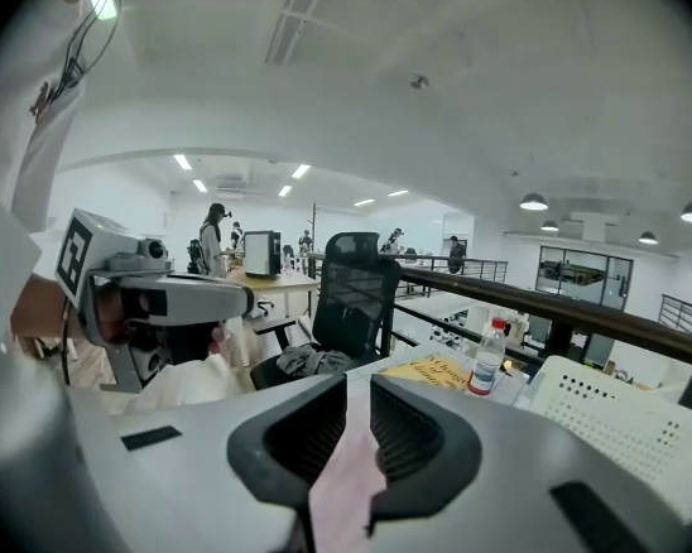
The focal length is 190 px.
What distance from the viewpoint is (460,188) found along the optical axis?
11.118 ft

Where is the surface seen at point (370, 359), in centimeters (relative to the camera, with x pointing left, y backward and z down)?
(-9.3, -69.3, 32.2)

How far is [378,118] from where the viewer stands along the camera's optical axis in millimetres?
2236

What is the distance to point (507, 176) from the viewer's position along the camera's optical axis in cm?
328.2

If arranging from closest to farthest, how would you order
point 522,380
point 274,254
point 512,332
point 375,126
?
1. point 522,380
2. point 274,254
3. point 375,126
4. point 512,332

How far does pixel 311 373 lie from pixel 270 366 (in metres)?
0.215

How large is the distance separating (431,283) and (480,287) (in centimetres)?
23.1

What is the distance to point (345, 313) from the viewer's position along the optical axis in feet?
3.229

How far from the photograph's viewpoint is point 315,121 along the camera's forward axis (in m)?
1.963

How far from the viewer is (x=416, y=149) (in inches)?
104.76

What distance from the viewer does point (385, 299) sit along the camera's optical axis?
0.863 meters

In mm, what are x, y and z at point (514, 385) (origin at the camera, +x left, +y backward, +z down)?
(-498, -391, 325)

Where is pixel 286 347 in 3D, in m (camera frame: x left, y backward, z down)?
(0.332, -0.980, 0.388)

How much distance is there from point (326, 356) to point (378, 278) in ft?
1.507

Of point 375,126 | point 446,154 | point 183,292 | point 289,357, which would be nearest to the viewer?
point 183,292

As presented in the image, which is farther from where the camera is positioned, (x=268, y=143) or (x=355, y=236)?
(x=268, y=143)

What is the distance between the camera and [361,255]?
3.023ft

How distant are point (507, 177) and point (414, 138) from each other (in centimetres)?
281.7

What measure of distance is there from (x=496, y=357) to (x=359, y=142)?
2.815m

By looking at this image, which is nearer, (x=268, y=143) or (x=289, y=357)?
(x=289, y=357)

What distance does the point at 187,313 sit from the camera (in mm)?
110

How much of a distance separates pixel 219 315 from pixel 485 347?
490 mm

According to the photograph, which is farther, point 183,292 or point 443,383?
point 443,383
